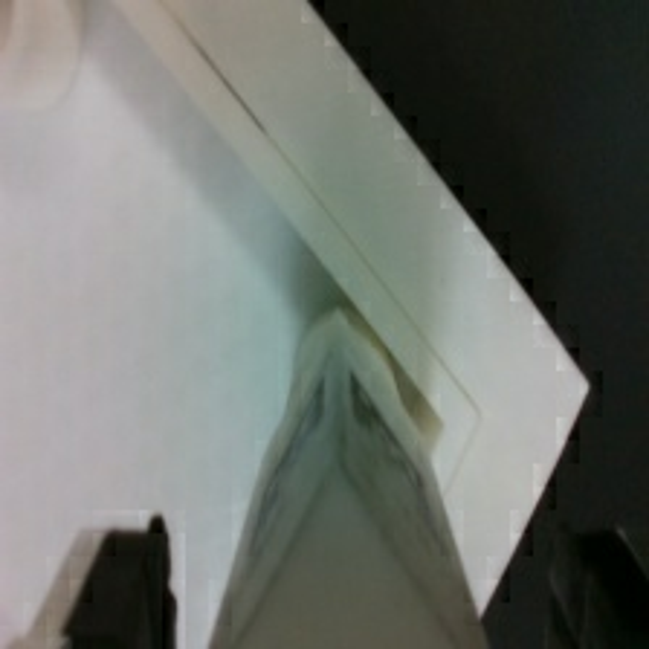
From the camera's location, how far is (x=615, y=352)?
0.145 metres

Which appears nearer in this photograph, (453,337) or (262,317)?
(453,337)

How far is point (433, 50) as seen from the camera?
136 millimetres

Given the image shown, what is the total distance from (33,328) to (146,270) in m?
0.039

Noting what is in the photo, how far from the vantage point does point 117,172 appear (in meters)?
0.141

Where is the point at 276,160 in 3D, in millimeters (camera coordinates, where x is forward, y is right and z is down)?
(114, -13, -22)

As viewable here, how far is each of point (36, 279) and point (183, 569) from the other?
70mm

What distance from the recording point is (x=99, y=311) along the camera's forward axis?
146 mm

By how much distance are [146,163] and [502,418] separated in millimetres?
111

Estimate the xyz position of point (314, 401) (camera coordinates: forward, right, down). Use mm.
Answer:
(84, -3, 8)

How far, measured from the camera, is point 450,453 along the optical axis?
4.72 inches

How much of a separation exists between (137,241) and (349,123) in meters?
0.073

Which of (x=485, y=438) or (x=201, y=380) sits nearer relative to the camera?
(x=485, y=438)

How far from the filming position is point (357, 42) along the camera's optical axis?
13.6 centimetres

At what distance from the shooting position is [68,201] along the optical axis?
0.468ft

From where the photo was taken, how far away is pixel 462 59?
13.7 centimetres

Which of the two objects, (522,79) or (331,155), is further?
(522,79)

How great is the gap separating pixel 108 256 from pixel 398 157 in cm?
9.3

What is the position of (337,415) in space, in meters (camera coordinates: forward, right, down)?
(0.072, 0.001, 0.009)

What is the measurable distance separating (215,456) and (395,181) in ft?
0.259

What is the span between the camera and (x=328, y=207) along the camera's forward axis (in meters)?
0.114
